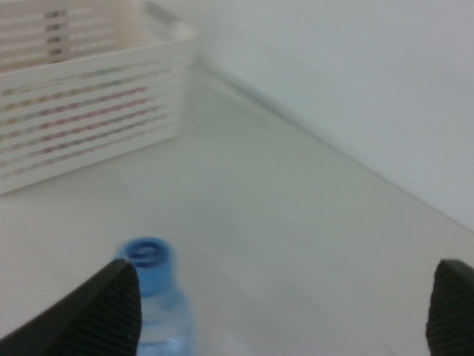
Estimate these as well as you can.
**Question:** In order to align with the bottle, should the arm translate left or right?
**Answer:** left

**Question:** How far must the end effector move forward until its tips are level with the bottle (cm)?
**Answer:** 12.5

